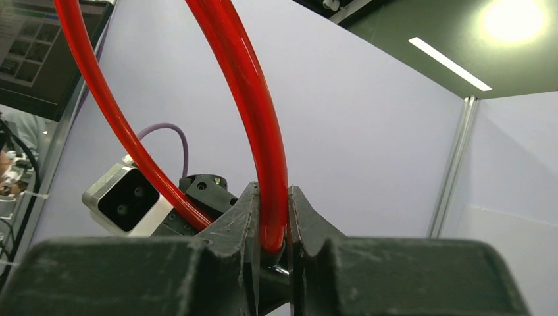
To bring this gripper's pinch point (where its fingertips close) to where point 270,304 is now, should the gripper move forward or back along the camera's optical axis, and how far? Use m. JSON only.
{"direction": "forward", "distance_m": 0.044}

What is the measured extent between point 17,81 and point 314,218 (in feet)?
1.868

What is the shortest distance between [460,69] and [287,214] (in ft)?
5.789

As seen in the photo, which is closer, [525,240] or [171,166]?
[171,166]

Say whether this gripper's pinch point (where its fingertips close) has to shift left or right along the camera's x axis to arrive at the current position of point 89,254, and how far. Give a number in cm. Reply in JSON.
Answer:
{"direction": "left", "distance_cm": 2.0}

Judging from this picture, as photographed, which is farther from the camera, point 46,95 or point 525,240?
point 525,240

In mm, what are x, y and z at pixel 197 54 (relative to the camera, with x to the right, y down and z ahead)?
(-185, -232, 632)

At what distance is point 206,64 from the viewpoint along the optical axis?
640mm

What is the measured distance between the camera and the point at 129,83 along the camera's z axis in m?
0.588

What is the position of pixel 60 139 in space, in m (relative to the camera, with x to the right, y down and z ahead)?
(-0.421, -0.038, 0.539)

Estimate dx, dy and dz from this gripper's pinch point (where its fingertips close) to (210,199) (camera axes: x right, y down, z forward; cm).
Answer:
(-5.3, 1.6, 8.0)

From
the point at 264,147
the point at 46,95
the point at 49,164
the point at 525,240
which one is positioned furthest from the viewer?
the point at 525,240

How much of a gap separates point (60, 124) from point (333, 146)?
609 millimetres

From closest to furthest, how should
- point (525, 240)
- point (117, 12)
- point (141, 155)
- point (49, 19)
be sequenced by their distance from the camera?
point (141, 155) → point (49, 19) → point (117, 12) → point (525, 240)

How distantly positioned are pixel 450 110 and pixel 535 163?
0.270 m

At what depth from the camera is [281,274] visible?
174mm

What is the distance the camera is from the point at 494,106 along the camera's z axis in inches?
34.41

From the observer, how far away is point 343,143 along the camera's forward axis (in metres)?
0.776

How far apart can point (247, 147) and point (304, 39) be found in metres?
0.311

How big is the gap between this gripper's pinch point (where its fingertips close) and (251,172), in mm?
550

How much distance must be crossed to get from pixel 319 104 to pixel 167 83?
1.218 feet

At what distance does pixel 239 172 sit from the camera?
0.683m

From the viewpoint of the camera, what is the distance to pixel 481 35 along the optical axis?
147.9 cm

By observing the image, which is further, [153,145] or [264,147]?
[153,145]

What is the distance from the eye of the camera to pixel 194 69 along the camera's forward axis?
632mm

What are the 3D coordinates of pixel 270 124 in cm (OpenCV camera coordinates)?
(-0.4, -1.2, 10.3)

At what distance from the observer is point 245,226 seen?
0.088 m
